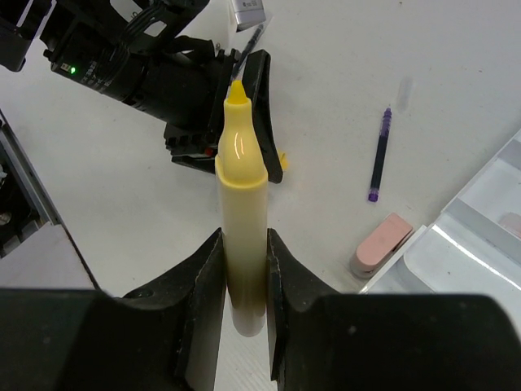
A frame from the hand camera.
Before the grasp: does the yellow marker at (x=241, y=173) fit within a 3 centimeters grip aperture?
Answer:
Yep.
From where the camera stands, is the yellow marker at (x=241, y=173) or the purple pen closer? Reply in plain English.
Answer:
Should be the yellow marker.
